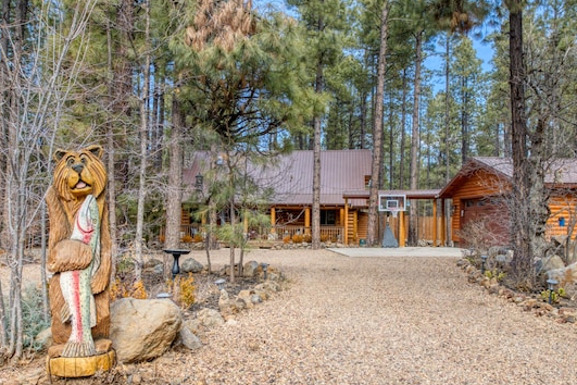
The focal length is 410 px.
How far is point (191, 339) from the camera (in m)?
3.89
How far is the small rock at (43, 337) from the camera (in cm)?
344.1
